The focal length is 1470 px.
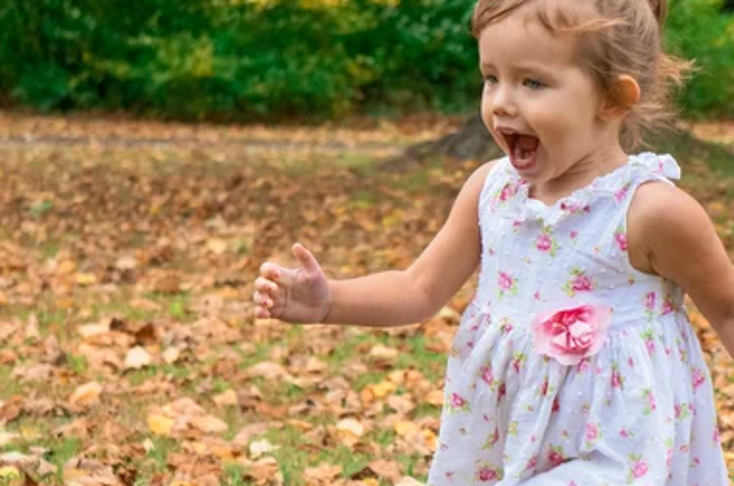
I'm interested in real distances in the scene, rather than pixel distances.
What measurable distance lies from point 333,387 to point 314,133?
13.5 meters

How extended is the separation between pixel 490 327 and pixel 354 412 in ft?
8.75

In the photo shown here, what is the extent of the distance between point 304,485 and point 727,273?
203 cm

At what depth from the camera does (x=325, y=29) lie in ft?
67.4

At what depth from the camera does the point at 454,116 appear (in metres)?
21.3

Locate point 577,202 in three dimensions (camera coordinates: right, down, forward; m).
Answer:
(0.36, -0.07, 2.54)

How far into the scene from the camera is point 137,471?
14.2ft

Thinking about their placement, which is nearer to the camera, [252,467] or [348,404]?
[252,467]

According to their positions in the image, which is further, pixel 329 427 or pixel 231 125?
pixel 231 125

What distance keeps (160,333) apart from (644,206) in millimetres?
4245

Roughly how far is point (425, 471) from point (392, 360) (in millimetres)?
1551

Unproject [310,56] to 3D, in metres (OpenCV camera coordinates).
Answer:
(-0.78, -2.55, 20.20)

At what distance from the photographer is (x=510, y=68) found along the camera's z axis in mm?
2497

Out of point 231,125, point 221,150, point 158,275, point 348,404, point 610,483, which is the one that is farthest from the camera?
point 231,125

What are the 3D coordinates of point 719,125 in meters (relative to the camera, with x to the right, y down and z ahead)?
(5.08, -1.69, 21.42)

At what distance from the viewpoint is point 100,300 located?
7.28 meters

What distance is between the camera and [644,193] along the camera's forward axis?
2.51 metres

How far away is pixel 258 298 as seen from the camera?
105 inches

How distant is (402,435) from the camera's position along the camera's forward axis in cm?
485

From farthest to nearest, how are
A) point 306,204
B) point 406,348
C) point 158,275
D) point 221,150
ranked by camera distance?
1. point 221,150
2. point 306,204
3. point 158,275
4. point 406,348

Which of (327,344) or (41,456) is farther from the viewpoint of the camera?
(327,344)

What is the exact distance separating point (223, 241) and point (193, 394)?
3.73 m

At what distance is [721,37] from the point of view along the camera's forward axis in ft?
71.0
